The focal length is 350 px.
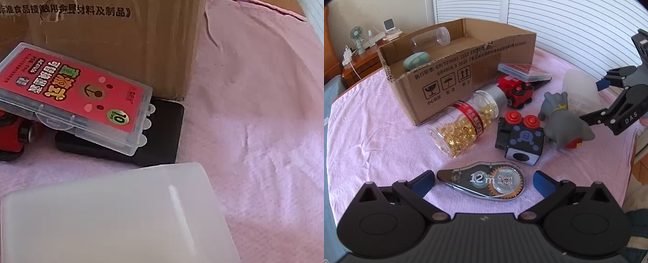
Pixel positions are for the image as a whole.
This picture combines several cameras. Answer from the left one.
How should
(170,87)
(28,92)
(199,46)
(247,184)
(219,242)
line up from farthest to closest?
(199,46), (170,87), (247,184), (28,92), (219,242)

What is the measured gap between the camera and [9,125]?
0.174 metres

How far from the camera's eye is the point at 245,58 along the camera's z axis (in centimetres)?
29.3

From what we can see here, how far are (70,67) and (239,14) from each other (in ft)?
0.764

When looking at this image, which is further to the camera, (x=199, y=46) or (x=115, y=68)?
(x=199, y=46)

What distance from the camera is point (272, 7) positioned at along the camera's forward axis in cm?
38.9

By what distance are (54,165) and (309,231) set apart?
0.475ft

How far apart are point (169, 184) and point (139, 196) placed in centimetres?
1.3

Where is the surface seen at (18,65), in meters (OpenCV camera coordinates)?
(-0.079, -0.040, 0.185)

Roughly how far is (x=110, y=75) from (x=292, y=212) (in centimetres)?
13.0

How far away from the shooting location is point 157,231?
12.0 centimetres

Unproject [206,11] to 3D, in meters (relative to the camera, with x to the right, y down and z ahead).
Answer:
(0.048, -0.127, 0.355)

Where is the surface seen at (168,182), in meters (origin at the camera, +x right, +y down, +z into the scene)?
(0.002, 0.020, 0.137)

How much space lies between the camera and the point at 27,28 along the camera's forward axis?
19.9 cm

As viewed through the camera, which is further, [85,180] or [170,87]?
[170,87]

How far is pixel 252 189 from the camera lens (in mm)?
191

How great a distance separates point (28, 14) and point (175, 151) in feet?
0.389

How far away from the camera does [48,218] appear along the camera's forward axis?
12.0 cm

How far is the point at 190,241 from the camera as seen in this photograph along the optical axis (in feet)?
0.389

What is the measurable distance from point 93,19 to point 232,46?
0.153 m

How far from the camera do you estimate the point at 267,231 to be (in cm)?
17.1

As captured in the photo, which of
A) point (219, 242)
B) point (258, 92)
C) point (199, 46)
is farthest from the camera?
point (199, 46)

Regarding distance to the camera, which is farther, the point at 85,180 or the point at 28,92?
the point at 28,92
